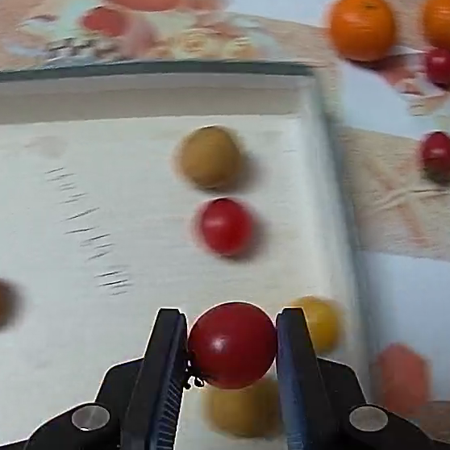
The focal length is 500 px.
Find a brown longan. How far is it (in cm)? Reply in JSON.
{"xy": [207, 157], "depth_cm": 19.8}
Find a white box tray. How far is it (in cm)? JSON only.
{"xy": [66, 161], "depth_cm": 21.2}
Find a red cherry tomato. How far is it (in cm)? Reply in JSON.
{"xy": [231, 344], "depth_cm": 11.1}
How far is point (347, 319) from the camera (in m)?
0.177
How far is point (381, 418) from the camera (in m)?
0.078
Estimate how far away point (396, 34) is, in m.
0.241
